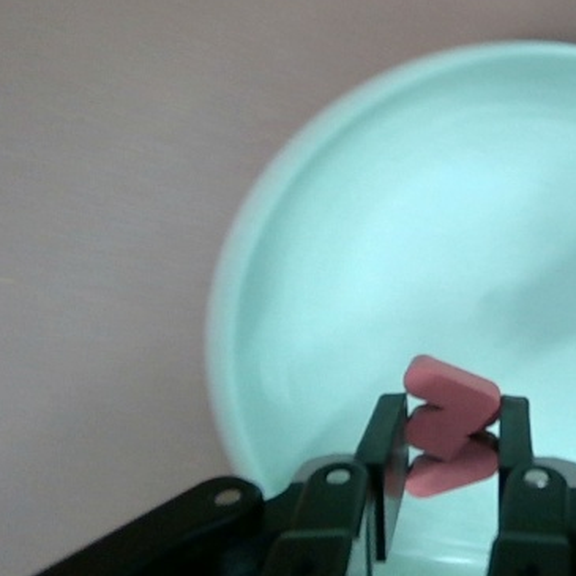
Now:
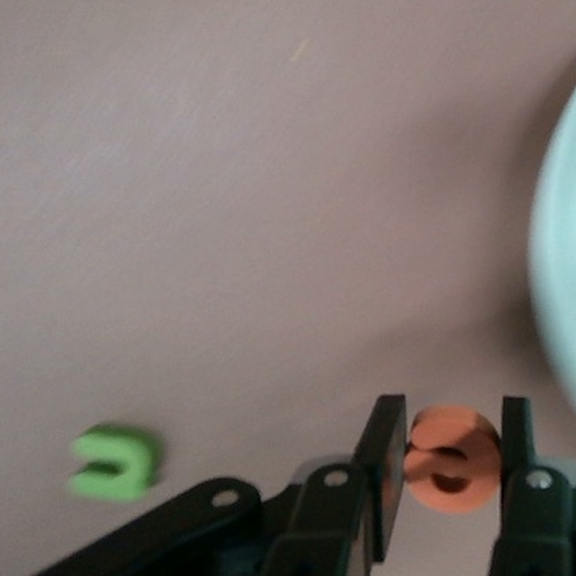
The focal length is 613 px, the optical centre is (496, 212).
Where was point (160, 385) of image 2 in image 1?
out of view
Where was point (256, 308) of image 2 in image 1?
[35, 518]
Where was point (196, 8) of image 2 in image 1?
out of view
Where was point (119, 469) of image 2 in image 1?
out of view
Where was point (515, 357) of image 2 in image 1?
hidden
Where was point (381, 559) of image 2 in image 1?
on the gripper
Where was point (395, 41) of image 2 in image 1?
[97, 255]
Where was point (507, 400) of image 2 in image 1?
on the gripper
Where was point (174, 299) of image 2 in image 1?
out of view
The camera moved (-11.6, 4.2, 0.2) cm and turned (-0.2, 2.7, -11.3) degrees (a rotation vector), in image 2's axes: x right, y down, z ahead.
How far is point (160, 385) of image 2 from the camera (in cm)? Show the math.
In image 1: out of view, so can't triangulate
Estimated depth: about 21.6 cm
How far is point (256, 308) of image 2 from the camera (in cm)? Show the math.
In image 1: (35, 518)
Lens distortion: small
With the camera's turn undone = (35, 518) rotated by (0.2, -2.7, 11.3) degrees = (-65, 425)
Parallax in x = -65 - 256 = -321 px
Pixels from centre = -65 - 496 = -561 px
Depth = (focal length * move right - pixels from centre * move ahead) / parallax = (613 * (-11.6) - (-561) * 0.2) / (-321) = (-7110.8 - (-112.2)) / (-321) = -6998.6 / (-321) = 21.8 cm
